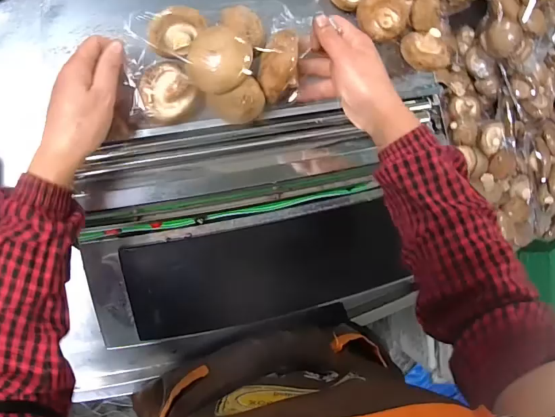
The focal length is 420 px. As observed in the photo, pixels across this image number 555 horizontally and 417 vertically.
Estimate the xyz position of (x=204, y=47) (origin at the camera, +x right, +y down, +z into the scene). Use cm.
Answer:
(-6.6, -14.4, 35.1)

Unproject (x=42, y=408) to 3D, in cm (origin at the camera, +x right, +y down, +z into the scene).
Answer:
(-19.4, 18.3, 28.6)

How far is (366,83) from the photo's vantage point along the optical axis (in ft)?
1.205

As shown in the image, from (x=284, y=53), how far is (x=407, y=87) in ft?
0.703

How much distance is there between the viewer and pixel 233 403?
328 millimetres

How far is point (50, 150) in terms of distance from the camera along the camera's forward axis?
0.315 metres

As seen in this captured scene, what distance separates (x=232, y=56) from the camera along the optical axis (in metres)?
0.349

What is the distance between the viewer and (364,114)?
391mm

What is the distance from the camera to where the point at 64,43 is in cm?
39.3

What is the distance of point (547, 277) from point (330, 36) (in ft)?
3.031

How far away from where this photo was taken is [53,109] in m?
0.324

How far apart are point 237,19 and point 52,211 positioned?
0.245 metres

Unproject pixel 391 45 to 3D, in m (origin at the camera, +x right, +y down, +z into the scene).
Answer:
(0.154, -0.211, 0.508)

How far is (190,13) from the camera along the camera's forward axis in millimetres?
359

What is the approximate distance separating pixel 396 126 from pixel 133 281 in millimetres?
342

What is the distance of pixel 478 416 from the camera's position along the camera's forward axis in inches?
8.99
